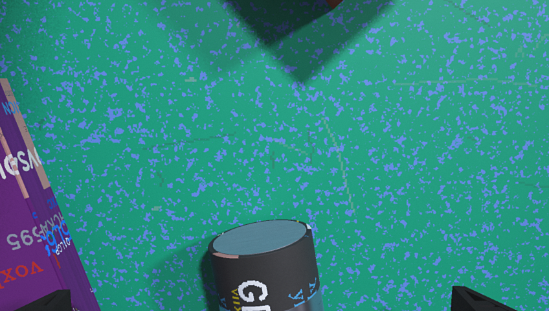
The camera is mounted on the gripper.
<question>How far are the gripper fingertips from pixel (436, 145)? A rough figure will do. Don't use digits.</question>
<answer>Eight centimetres</answer>
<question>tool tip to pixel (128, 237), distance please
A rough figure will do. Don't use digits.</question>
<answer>Six centimetres</answer>
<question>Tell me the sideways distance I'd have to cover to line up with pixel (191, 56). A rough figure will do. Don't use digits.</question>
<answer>Left two centimetres</answer>
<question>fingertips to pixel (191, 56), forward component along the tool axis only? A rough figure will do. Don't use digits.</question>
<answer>Four centimetres</answer>
